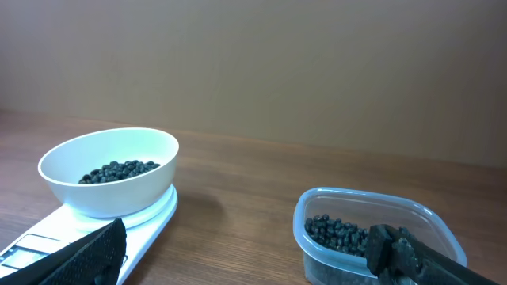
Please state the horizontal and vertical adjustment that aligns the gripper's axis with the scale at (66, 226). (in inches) 9.2 in to the left, 6.3 in down.
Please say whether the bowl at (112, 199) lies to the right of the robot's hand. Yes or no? No
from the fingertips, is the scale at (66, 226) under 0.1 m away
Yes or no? No
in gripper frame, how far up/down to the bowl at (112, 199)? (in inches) 4.2 in down.
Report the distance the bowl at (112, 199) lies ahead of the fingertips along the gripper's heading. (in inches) 6.4 in.
